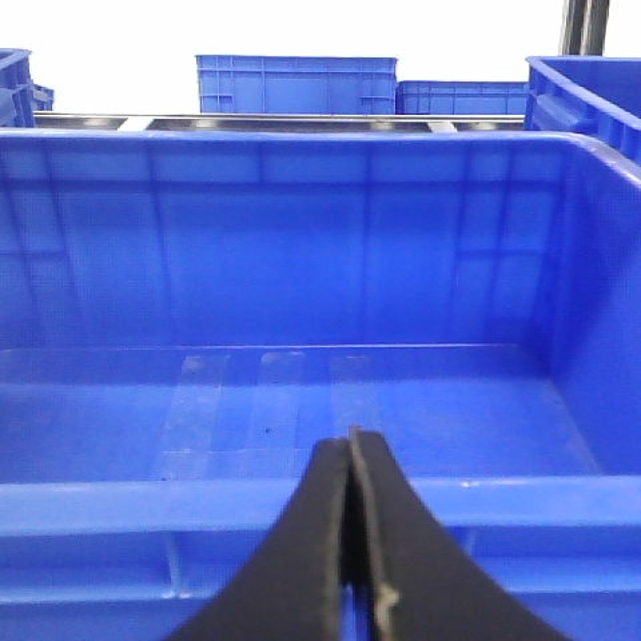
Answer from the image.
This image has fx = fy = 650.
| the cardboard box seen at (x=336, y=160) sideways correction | Not in frame. |
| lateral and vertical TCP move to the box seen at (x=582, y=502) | 5 centimeters right, 2 centimeters down. |
